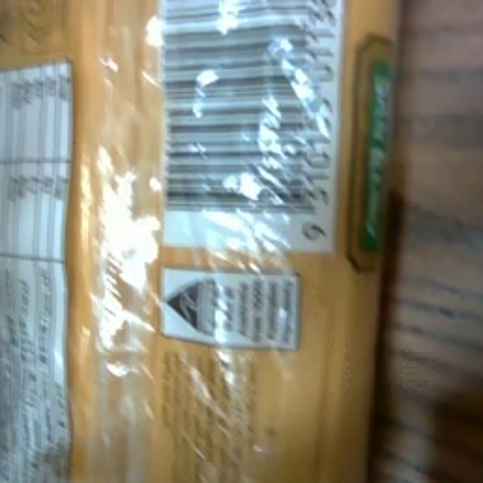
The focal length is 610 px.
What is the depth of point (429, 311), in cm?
10.3
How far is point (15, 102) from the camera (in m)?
0.10
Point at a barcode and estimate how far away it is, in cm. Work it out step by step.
Position in the image: (251, 53)
Opposite edges: (165, 100), (336, 100)
Apparent size = 336 - 165 = 171 px
Real size: about 2.5 cm
Depth = focal length * real size / apparent size = 610 * 2.5 / 171 = 8.9 cm
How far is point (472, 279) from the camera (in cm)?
9.9
